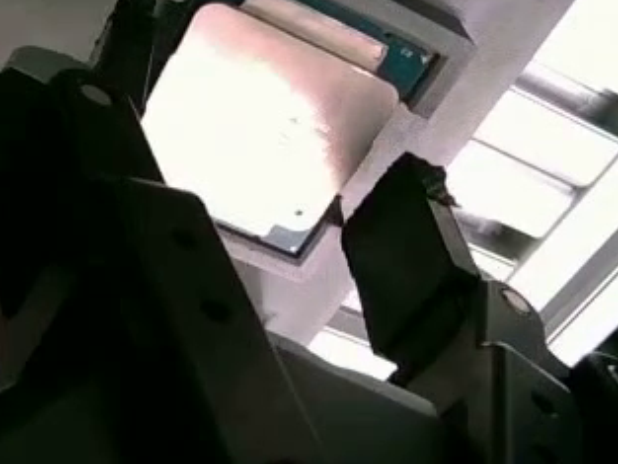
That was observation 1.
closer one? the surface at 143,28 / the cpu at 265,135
surface at 143,28
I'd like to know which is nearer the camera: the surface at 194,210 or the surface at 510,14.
surface at 194,210
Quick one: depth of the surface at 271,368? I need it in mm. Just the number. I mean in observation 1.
77
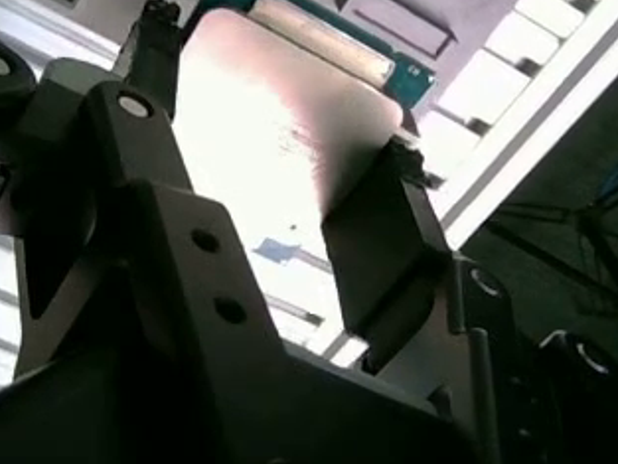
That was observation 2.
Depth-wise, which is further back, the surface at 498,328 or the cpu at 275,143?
cpu at 275,143
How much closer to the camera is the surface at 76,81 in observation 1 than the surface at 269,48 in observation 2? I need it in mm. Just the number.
29
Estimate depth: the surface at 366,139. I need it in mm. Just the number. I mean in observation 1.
154
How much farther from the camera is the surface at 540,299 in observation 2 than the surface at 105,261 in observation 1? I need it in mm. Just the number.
1539
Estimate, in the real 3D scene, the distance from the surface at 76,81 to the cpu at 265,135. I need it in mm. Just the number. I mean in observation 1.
52
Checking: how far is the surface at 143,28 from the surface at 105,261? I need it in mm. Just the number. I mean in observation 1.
58
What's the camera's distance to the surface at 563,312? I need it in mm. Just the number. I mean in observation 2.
1652
